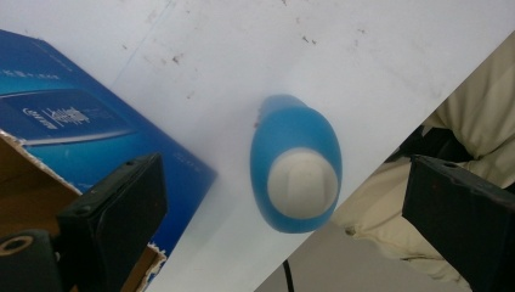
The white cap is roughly 1.2 inches across.
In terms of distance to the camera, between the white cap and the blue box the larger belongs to the blue box.
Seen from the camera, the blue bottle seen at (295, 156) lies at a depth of 4.7 inches.
